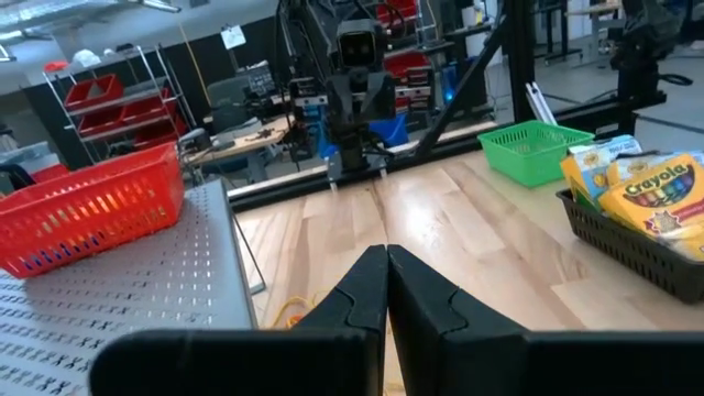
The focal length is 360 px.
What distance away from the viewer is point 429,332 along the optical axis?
6.5 centimetres

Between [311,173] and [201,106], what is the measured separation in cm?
347.4

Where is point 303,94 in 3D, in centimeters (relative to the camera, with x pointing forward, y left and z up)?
(45.8, 6.7, 13.8)

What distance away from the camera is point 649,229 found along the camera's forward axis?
292 millimetres

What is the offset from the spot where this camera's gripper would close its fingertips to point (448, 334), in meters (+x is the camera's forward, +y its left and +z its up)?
(-0.052, -0.005, -0.003)

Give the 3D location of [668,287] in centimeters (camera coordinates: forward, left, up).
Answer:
(29.1, -25.9, -7.2)

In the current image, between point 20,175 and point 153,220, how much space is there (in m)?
2.391

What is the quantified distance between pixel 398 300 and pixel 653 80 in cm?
88.9

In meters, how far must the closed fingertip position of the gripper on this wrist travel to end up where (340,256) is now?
0.391

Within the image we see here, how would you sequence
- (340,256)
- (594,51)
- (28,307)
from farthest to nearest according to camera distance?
(594,51), (340,256), (28,307)

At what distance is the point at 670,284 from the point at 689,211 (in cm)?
6.1

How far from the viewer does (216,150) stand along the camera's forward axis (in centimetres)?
195.5

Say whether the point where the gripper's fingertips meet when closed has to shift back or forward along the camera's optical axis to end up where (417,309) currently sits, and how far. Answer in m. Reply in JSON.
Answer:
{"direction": "back", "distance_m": 0.038}

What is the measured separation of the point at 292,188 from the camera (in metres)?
0.766

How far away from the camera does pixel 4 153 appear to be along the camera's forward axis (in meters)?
2.080

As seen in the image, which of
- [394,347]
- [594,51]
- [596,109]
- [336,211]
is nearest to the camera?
[394,347]

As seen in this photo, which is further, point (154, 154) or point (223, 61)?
point (223, 61)

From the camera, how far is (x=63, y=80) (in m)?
3.668

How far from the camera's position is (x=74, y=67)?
3.636 m

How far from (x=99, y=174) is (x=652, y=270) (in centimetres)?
52.9

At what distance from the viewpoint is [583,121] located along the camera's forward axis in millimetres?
725

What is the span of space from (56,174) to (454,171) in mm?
2548

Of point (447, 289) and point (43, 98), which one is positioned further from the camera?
point (43, 98)

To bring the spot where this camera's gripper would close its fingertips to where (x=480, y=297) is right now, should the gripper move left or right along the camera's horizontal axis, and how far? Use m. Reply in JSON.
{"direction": "right", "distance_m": 0.115}

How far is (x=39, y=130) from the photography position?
11.837ft

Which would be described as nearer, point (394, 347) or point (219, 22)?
point (394, 347)

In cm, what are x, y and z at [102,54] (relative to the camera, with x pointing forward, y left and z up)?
(376.9, 269.9, 157.1)
